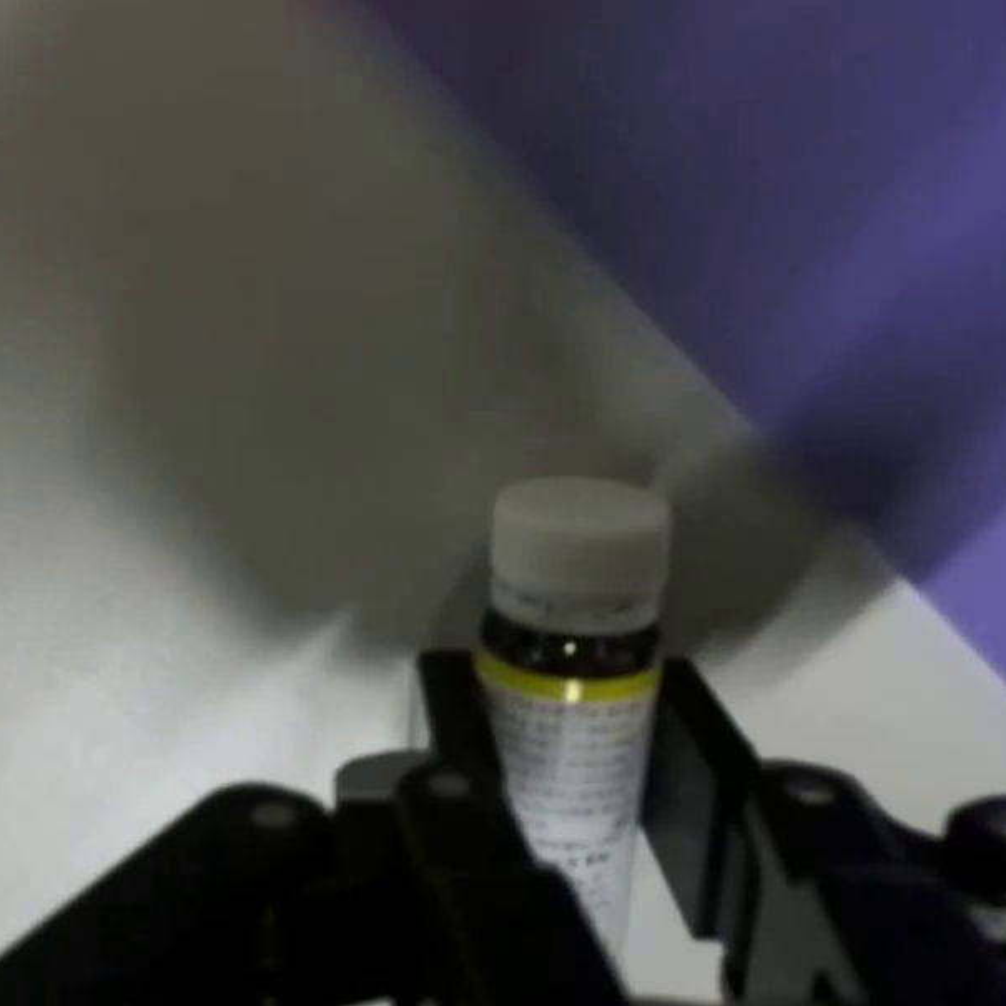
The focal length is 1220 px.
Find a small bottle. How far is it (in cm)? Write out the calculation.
Pixel: (569, 639)
Opposite edges: (486, 701), (651, 722)
Span in the image = sqrt((651 - 486)^2 + (722 - 701)^2) = 166 px
True span: about 2.1 cm
Distance from the camera = focal length * true span / span in the image = 1220 * 2.1 / 166 = 15.4 cm
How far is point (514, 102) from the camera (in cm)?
14.7
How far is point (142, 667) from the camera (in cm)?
16.9
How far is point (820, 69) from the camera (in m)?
0.149
